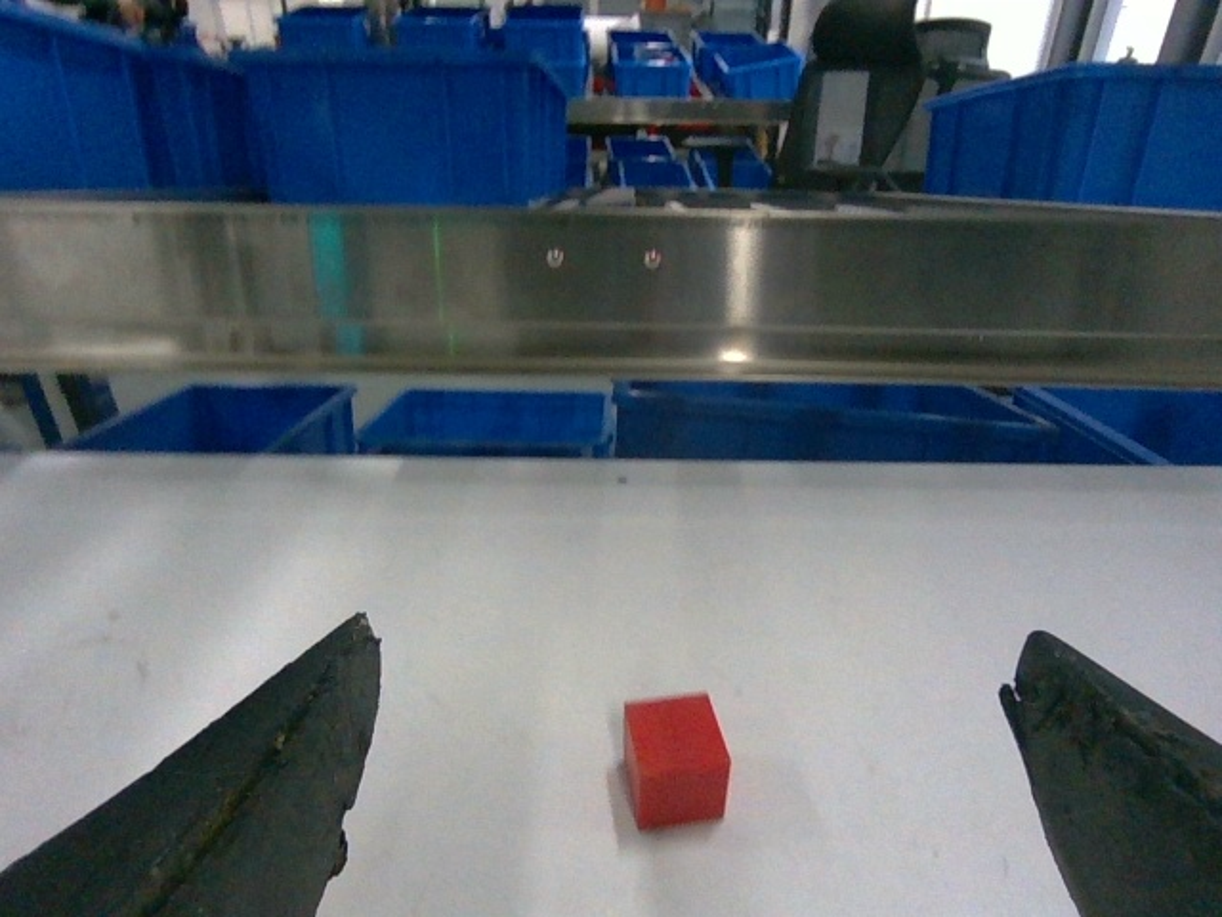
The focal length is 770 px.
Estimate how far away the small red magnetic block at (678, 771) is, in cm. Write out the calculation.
Physical size ≈ 4.9 cm
Opposite edges: (668, 697), (686, 824)
Size in the image = sqrt((686 - 668)^2 + (824 - 697)^2) = 128 px
Distance = focal length * physical size / size in the image = 770 * 4.9 / 128 = 29.5 cm
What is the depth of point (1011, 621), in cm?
41.5
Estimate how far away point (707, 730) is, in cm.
29.4
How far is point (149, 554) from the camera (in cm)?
44.8
